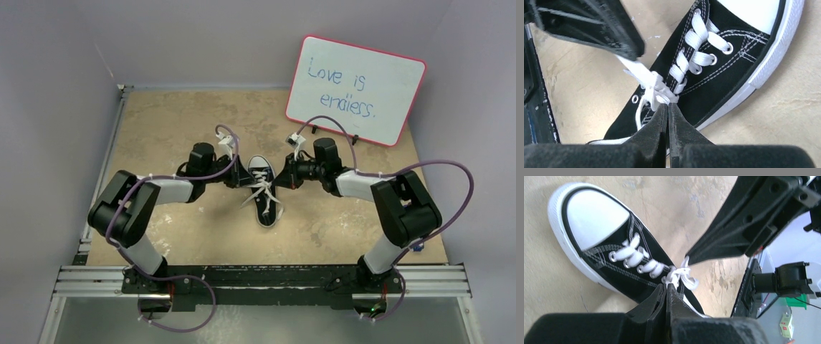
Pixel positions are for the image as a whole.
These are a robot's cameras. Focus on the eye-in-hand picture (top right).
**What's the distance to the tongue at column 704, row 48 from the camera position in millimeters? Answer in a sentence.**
I'd estimate 176mm.

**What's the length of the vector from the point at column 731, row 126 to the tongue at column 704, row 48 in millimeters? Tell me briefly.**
Close to 72mm.

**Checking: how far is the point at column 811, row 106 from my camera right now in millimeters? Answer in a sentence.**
The point at column 811, row 106 sits about 155mm away.

